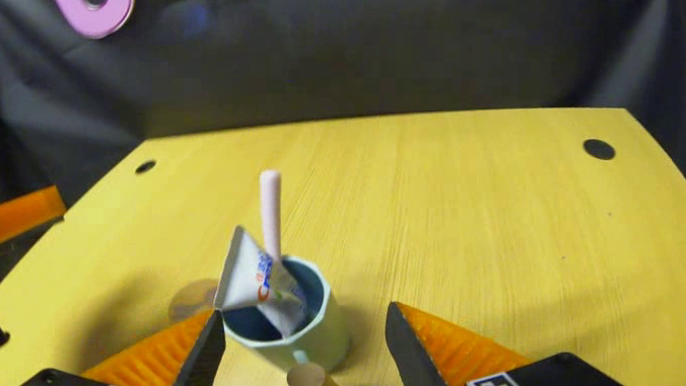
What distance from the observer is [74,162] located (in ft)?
2.10

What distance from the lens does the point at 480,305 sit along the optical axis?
0.24 m

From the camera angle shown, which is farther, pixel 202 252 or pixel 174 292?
pixel 202 252

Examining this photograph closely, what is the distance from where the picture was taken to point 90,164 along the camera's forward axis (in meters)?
0.65

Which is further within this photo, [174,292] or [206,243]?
[206,243]

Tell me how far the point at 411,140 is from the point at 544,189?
0.21m

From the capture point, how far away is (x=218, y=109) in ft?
1.92

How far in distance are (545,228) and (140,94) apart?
738 mm

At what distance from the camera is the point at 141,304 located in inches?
11.76

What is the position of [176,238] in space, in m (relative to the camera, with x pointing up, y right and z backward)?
(-0.071, -0.217, -0.384)

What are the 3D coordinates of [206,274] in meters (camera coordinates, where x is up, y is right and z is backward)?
(-0.104, -0.148, -0.327)

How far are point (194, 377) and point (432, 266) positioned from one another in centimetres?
23.5

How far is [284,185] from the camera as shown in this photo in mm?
435

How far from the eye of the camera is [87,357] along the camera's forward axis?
0.766 feet

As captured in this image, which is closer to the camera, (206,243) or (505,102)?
(206,243)

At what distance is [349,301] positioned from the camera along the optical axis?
27.2 cm

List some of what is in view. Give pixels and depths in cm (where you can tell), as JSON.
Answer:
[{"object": "flat round coaster", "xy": [193, 300], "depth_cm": 29.7}, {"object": "grained yellow desk", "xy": [511, 227], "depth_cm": 29.5}, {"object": "slim pink toothbrush", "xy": [270, 202]}, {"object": "smooth pale-green cup", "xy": [290, 320]}, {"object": "crumpled white toothpaste", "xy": [249, 273]}]

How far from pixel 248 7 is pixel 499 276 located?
53.9cm
